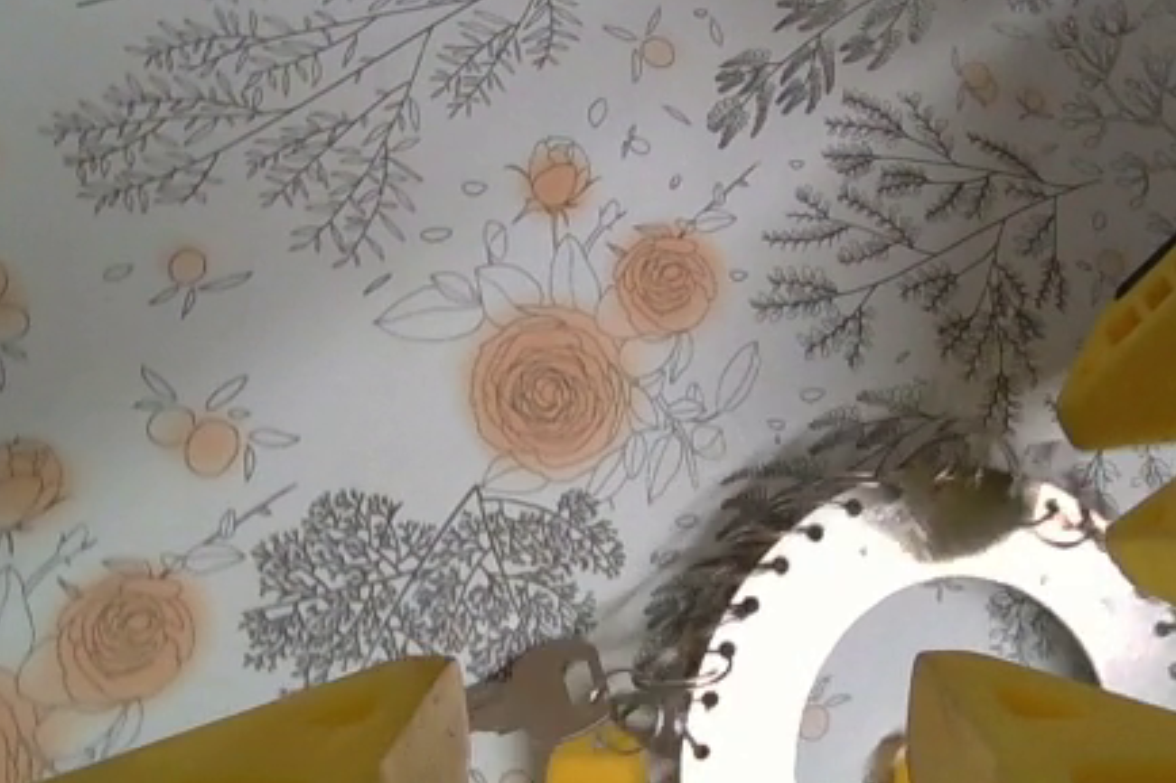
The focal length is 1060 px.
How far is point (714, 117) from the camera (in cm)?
29.0
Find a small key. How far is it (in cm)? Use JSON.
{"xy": [532, 705], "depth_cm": 24.2}
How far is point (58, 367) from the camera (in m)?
0.23
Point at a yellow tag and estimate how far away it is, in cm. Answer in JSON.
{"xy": [597, 773], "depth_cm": 23.0}
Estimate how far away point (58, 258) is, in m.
0.24
